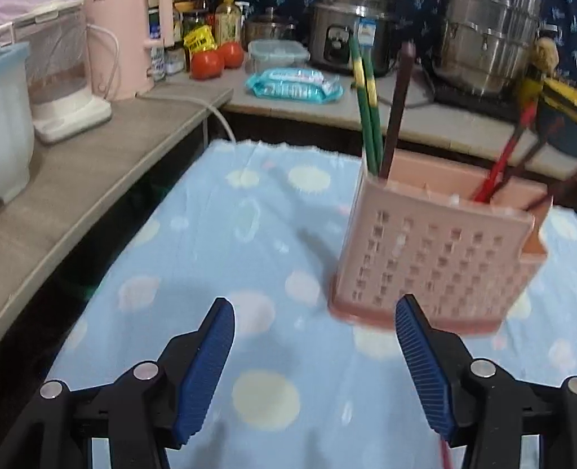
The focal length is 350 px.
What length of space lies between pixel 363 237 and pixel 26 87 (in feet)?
1.44

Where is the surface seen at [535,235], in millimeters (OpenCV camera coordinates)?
(232, 5, 268)

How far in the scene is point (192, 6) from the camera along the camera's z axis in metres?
0.90

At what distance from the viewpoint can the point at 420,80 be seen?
0.90 metres

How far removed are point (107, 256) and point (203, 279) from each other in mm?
144

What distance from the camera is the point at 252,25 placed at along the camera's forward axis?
3.128ft

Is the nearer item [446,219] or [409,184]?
[446,219]

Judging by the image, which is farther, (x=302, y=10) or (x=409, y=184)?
(x=302, y=10)

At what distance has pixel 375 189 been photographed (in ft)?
0.75

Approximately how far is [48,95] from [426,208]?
22.80 inches

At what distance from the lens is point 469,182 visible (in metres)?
0.27

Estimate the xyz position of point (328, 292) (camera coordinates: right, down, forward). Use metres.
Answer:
(0.038, 0.057, 0.334)

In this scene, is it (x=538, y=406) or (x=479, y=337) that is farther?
(x=479, y=337)

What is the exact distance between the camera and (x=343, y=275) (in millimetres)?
289

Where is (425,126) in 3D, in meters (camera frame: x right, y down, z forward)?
(0.276, -0.217, 0.638)

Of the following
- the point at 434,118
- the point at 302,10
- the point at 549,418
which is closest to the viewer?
the point at 549,418

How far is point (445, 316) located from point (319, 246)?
15.7 cm

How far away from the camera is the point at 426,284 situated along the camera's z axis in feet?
0.89

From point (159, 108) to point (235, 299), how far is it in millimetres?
409

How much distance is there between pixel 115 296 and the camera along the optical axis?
30.7 cm

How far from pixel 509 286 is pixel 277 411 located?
0.22m

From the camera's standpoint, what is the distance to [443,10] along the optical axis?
70.1cm

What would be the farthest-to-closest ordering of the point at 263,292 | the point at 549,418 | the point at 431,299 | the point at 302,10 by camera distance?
the point at 302,10, the point at 263,292, the point at 431,299, the point at 549,418
